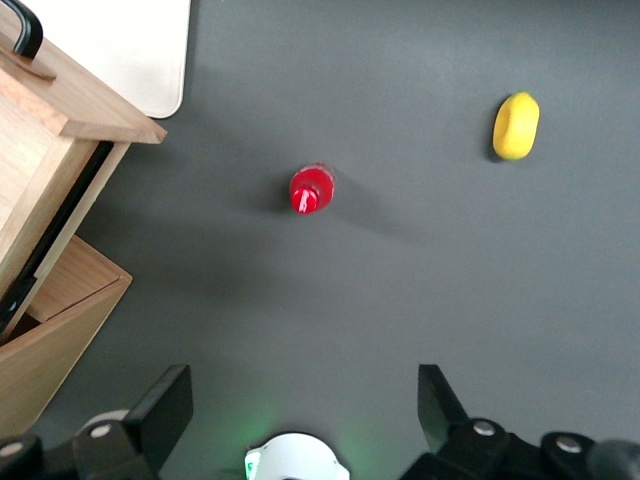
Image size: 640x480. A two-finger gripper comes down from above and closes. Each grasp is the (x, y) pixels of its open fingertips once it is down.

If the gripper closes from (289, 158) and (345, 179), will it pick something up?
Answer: No

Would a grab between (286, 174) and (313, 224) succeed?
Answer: Yes

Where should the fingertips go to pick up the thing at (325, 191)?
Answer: [[301, 224], [315, 165]]

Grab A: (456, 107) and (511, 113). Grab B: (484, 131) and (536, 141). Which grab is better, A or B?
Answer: B

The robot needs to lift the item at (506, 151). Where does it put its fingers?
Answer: [[486, 127], [538, 127]]

